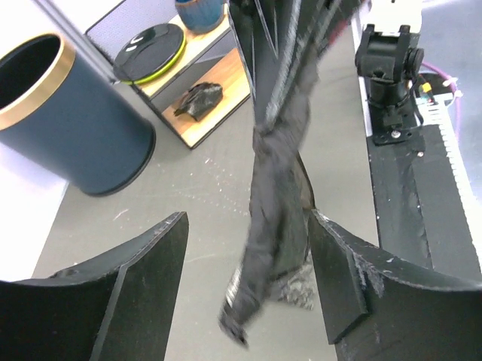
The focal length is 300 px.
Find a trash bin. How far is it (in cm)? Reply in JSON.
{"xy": [65, 119], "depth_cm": 51.2}
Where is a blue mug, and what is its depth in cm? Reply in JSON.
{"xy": [201, 15], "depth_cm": 51.3}
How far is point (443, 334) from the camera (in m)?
0.051
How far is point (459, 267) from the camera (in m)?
0.378
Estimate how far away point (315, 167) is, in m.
0.525
